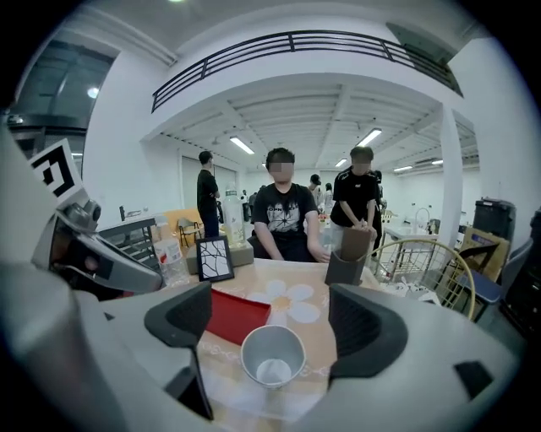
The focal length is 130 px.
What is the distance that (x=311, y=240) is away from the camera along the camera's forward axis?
708 millimetres

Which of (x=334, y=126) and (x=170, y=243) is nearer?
(x=170, y=243)

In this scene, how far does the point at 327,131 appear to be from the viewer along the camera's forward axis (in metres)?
2.640

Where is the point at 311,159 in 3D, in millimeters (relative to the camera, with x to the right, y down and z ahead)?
(1652, -2425, 4787)

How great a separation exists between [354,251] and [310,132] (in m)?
3.525

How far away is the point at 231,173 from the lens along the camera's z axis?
4790 mm

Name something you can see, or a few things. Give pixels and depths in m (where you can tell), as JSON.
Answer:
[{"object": "flat red tray", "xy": [238, 315], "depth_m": 0.230}, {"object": "pale cup", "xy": [272, 357]}]

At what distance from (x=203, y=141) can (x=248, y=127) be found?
1.406 meters

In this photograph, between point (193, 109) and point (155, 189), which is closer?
point (193, 109)

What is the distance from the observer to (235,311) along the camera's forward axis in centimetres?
23.9

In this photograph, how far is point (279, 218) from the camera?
0.893 m

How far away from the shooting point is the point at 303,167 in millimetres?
5158

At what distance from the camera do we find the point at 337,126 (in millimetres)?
2402

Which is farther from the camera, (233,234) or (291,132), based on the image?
(291,132)

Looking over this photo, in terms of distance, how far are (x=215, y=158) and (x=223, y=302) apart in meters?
4.563

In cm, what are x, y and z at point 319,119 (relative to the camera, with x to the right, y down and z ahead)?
(104.7, -212.2, 222.3)

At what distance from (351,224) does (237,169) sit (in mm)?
4803

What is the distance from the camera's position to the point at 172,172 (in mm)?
2555
